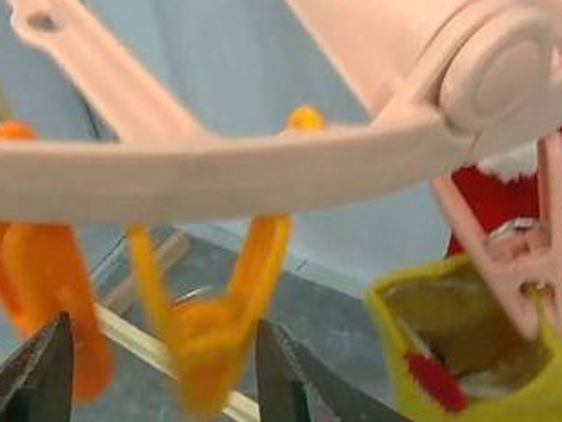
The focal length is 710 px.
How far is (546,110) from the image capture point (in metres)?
0.146

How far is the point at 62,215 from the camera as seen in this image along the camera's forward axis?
11.1cm

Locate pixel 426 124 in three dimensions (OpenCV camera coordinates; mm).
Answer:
(24, -15, 128)

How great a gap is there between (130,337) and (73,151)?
0.566 meters

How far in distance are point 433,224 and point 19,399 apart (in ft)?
1.854

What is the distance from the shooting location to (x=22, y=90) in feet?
2.237

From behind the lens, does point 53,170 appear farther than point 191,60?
No

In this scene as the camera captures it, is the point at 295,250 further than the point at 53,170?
Yes

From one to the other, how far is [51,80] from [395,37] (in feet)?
2.107

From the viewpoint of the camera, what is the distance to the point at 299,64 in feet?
1.955

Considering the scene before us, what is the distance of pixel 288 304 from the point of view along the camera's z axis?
0.705m

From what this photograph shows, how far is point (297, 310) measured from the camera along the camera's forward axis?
0.698 metres

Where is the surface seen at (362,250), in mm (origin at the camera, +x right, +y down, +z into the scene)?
(76, 38, 703)

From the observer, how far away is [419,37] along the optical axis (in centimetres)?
12.8

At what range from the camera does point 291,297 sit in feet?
2.329

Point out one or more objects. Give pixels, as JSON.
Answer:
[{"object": "hanger", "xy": [142, 166]}, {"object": "mustard yellow sock", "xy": [497, 366]}, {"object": "orange clip", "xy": [215, 321]}]

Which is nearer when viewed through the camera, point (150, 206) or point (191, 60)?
point (150, 206)

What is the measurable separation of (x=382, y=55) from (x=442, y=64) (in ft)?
0.042
